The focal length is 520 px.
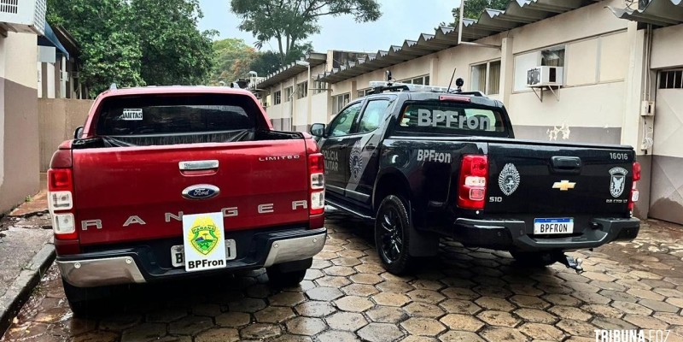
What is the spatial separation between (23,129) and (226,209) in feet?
20.3

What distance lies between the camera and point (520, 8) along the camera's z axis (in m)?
9.35

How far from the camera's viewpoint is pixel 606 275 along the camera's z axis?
507 cm

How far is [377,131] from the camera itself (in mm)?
5414

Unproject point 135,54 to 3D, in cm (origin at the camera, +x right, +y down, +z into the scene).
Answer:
(-788, -445, 1969)

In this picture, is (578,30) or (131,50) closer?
(578,30)

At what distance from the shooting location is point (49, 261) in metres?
5.14

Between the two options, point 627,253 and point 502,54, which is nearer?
point 627,253

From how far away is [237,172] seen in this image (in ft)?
11.1

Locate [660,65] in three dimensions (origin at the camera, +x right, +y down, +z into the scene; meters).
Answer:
(4.63, -1.53, 7.48)

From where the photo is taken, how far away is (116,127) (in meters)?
4.43

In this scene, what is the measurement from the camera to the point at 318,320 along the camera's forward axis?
378 cm

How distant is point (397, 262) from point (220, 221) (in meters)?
1.94

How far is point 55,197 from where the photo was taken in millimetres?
3016

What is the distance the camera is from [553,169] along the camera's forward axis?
394 cm

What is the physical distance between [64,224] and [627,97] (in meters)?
7.80

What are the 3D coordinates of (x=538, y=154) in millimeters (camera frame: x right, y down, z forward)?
(1490, -126, 3902)

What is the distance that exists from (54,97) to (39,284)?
527 inches

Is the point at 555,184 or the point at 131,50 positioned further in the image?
the point at 131,50

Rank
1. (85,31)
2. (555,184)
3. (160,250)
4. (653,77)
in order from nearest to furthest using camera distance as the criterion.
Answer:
(160,250)
(555,184)
(653,77)
(85,31)

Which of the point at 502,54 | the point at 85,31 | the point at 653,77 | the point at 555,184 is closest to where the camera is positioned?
the point at 555,184

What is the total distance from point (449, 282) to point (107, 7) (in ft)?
66.0

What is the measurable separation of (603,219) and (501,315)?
1159 millimetres
